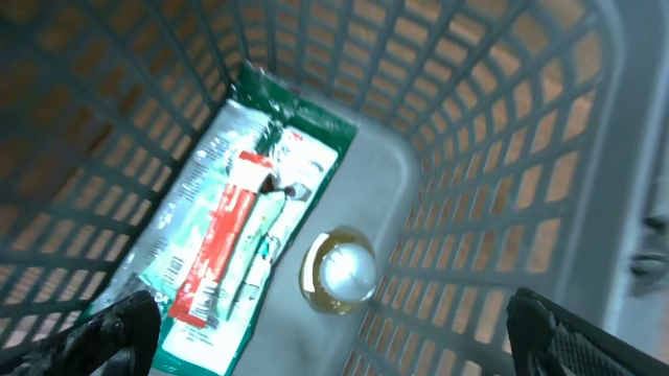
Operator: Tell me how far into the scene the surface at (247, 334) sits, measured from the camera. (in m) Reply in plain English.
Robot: Somewhere near 0.309 m.
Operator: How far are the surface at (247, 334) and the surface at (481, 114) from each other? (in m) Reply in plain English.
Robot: 0.275 m
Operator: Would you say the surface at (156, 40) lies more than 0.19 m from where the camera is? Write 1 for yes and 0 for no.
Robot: 1
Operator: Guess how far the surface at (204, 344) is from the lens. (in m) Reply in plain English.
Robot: Looks like 0.302 m.
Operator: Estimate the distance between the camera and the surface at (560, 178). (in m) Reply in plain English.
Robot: Depth: 0.161 m.
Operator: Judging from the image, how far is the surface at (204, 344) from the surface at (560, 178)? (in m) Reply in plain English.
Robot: That's roughly 0.302 m.
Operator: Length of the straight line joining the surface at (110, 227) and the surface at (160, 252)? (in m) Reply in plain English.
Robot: It's about 0.046 m.
